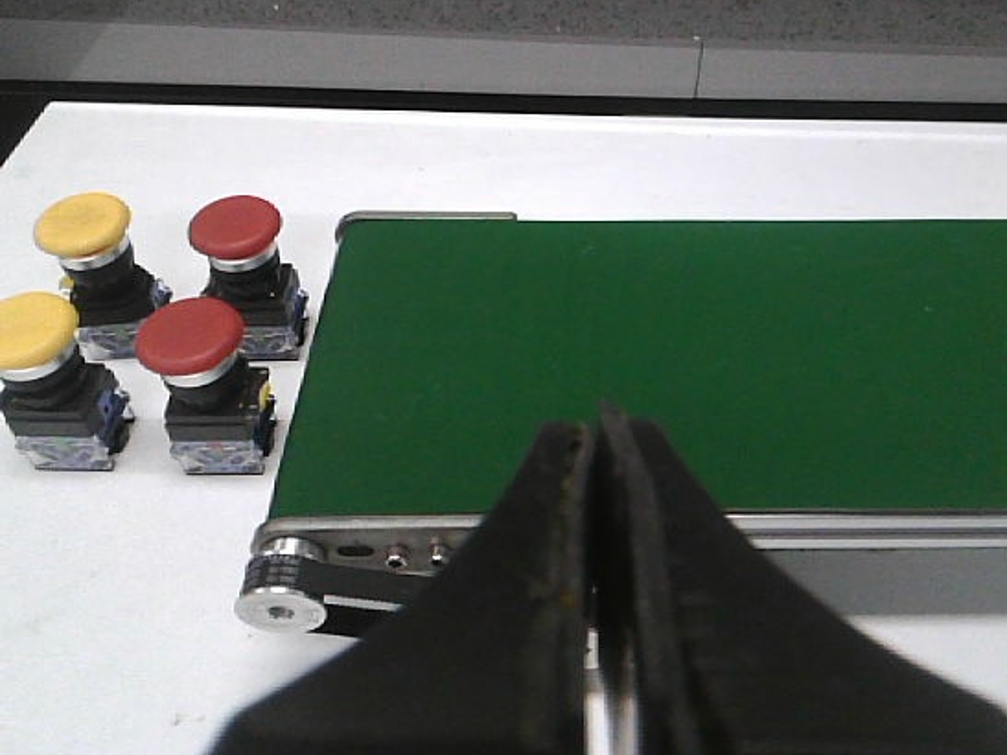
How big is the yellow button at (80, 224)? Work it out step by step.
Actual size ~ 3.7 cm
Opposite edges: (35, 224), (127, 224)
Size in the image = 127 - 35 = 92 px
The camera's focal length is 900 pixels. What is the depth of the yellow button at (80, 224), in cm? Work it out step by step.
Depth = focal length * actual size / size in the image = 900 * 3.7 / 92 = 36.2 cm
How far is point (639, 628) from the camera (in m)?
0.078
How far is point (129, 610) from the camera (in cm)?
33.9
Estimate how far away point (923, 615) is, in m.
0.346
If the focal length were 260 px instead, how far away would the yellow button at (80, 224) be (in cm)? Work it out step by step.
Depth = focal length * actual size / size in the image = 260 * 3.7 / 92 = 10.5 cm
